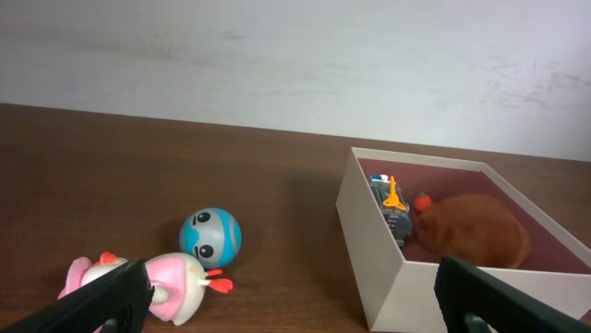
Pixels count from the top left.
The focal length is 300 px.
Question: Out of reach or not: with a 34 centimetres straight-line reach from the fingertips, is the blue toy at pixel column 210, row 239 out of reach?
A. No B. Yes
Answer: A. No

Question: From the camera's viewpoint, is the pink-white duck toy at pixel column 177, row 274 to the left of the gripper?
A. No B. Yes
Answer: B. Yes

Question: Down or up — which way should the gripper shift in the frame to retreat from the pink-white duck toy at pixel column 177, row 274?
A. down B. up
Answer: B. up

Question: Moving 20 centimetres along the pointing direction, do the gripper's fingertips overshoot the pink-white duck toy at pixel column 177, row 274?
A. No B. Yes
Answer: B. Yes

